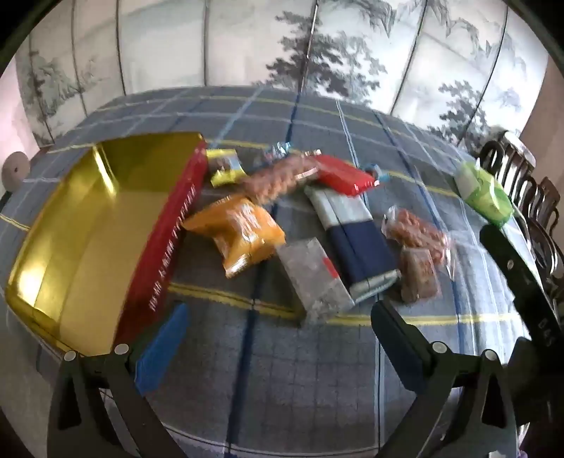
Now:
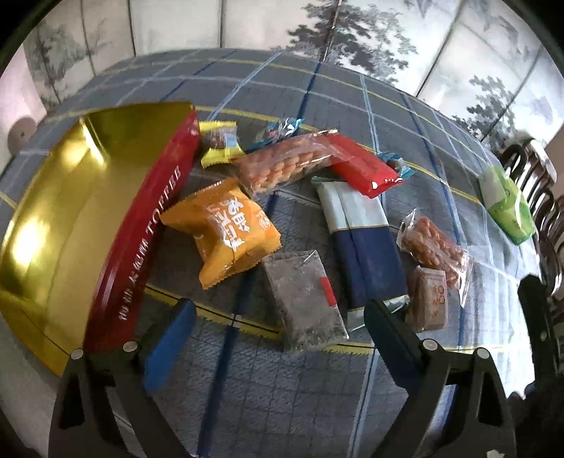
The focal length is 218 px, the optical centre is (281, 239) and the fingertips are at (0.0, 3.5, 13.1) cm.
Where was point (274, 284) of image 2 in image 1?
[286, 265]
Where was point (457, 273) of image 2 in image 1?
[441, 251]
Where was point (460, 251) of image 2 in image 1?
[440, 233]
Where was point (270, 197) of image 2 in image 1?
[272, 207]
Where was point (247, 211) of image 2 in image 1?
[257, 214]
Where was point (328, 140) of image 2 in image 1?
[314, 158]
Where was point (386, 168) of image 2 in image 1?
[365, 175]
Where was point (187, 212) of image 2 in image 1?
[207, 217]
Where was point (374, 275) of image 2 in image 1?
[367, 257]
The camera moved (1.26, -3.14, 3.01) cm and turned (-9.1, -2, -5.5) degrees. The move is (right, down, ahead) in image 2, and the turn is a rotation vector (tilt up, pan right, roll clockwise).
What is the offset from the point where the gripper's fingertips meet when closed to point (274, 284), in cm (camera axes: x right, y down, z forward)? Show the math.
In image 1: (286, 265)
Lens distortion: small
With the camera's turn undone = (286, 265) rotated by (9.1, 2, 5.5) degrees = (293, 231)
Disparity in y = 231 - 284 = -53 px
Pixels from centre = 231 - 239 = -8 px
Depth = (focal length * move down - pixels from centre * move ahead) / disparity = (218 * (-3.14) - (-8) * 3.01) / (-53) = (-684.52 - (-24.08)) / (-53) = -660.44 / (-53) = 12.5 cm
Right of the camera = (x - centre x) * depth / focal length = (274 - 281) * 12.5 / 218 = -0.4 cm
Down from the camera = (y - centre y) * depth / focal length = (284 - 239) * 12.5 / 218 = 2.6 cm
From the fingertips = (right, down, depth) - fingertips = (-0.4, 2.6, 12.5) - (0.0, 3.5, 13.1) = (-0.4, -0.9, -0.6) cm
Would closing now pinch that exact spot? yes
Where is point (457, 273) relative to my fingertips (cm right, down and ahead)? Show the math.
In image 1: (441, 251)
Lens distortion: too large to triangulate
Depth ≈ 15.4 cm
Right of the camera ≈ 16.8 cm
Down from the camera ≈ 3.3 cm
From the fingertips = (right, down, depth) - fingertips = (16.8, 3.3, 15.4) - (0.0, 3.5, 13.1) = (16.8, -0.2, 2.3) cm
Would closing now pinch that exact spot? no
